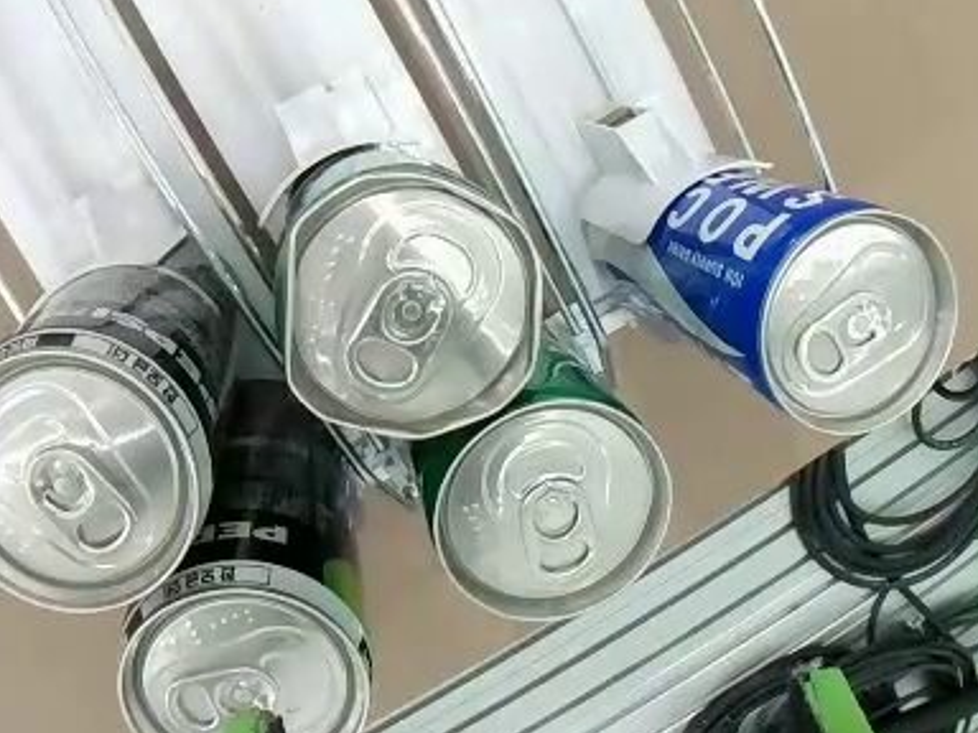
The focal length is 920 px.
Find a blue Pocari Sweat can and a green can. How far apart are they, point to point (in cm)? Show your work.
Blue Pocari Sweat can: at (823, 293), depth ~ 18.9 cm
Green can: at (551, 492), depth ~ 18.8 cm
Difference across the image ~ 7.1 cm
Depth difference = 18.9 - 18.8 = 0.1 cm
Distance = sqrt(difference across the image**2 + depth difference**2) = sqrt(7.1**2 + 0.1**2) = 7.1 cm
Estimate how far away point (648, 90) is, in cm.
29.6
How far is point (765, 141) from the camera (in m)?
0.322
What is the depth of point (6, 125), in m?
0.243
